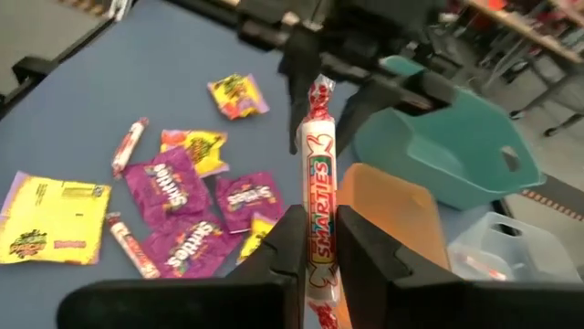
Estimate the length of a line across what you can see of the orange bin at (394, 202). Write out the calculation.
Real size ≈ 13.8 cm
Opposite edges: (346, 173), (442, 234)
Size in pixels = sqrt((442 - 346)^2 + (234 - 173)^2) = 114 px
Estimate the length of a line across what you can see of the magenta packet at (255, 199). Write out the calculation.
Real size ≈ 7.8 cm
Opposite edges: (219, 206), (280, 196)
Size in pixels = sqrt((280 - 219)^2 + (206 - 196)^2) = 62 px
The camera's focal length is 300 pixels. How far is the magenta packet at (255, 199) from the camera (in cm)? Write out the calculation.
Distance = focal length * real size / size in pixels = 300 * 7.8 / 62 = 37.7 cm
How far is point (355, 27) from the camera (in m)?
0.218
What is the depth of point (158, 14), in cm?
49.8
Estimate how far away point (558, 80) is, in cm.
293.6
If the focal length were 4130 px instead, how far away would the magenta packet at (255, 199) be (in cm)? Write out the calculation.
Distance = focal length * real size / size in pixels = 4130 * 7.8 / 62 = 519.6 cm
